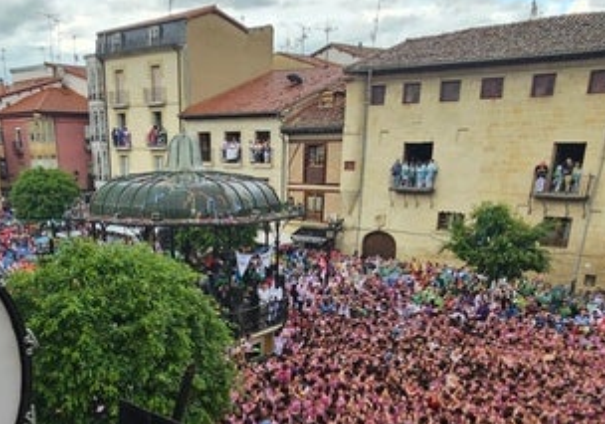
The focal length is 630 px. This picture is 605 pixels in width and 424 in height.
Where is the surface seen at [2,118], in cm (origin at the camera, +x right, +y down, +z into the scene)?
(-2373, -720, 4865)

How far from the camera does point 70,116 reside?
48.0 m

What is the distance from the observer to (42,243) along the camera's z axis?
29.0m

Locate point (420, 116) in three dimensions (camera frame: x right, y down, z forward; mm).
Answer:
(5070, -4019, 30380)

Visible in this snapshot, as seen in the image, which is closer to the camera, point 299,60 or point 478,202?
point 478,202

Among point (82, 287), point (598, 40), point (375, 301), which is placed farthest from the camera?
point (598, 40)

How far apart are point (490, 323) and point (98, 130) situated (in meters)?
33.1

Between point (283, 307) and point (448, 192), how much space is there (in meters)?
13.5

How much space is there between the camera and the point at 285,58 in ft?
151

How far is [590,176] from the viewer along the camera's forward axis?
2686 centimetres

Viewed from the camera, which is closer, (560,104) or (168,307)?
(168,307)

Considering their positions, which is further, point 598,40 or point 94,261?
point 598,40

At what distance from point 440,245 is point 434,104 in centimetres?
626

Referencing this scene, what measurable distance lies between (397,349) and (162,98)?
90.2ft

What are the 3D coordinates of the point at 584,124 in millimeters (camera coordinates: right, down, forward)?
(10688, -3093, 26980)

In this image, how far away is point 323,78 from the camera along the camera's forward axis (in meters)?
37.7

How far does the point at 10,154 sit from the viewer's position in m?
48.1

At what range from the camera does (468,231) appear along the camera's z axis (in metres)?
24.0

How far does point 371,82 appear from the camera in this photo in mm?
31447

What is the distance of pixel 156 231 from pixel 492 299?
39.2ft

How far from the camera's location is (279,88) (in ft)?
123

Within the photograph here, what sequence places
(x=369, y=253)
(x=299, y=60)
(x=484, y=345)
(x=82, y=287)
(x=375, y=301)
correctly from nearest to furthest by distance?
(x=82, y=287) → (x=484, y=345) → (x=375, y=301) → (x=369, y=253) → (x=299, y=60)

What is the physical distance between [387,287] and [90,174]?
3204cm
